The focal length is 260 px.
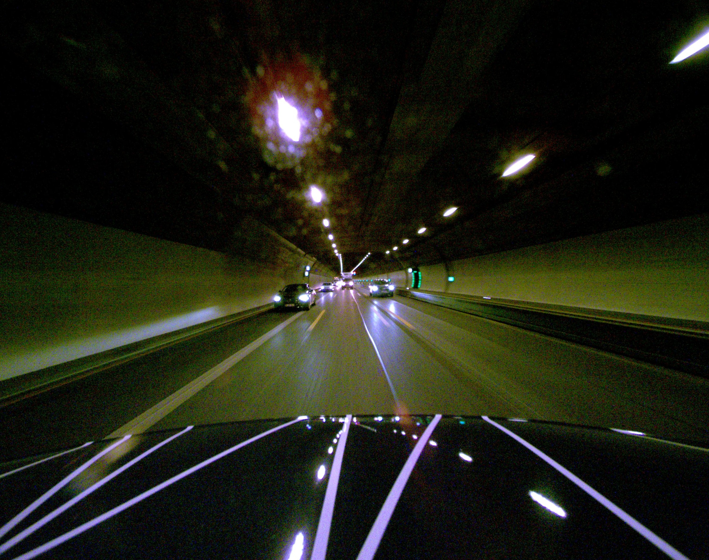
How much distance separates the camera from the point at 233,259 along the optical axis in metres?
13.5

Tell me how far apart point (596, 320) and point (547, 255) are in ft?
15.1

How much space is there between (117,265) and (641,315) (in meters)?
15.8

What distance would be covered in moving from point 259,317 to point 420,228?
11.5m

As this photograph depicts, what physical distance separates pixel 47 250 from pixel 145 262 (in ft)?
8.30

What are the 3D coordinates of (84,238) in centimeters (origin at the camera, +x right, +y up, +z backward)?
(-604, 93, -581)

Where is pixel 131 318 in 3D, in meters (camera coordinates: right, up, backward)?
(-6.03, -1.05, -7.00)

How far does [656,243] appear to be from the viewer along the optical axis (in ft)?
27.8

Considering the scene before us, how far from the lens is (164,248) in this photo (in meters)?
8.35

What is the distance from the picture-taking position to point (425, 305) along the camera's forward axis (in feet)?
52.9

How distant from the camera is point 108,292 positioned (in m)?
6.46

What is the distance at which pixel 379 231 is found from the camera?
63.8 feet

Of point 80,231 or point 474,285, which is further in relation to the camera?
point 474,285

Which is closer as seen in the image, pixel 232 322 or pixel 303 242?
pixel 232 322

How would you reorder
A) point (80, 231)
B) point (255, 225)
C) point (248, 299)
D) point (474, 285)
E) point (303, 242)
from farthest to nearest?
point (303, 242) → point (474, 285) → point (248, 299) → point (255, 225) → point (80, 231)

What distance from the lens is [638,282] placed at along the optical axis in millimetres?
9157

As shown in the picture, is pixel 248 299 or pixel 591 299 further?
pixel 248 299

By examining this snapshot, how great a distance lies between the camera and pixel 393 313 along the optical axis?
13.2 metres

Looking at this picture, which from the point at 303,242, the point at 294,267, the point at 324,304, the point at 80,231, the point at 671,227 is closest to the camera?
the point at 80,231

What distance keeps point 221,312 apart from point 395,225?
37.5 feet

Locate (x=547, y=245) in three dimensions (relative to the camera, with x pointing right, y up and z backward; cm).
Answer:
(918, 166, -1284)

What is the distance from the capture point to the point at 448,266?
25.5 meters

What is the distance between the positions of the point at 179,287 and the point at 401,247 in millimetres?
21433
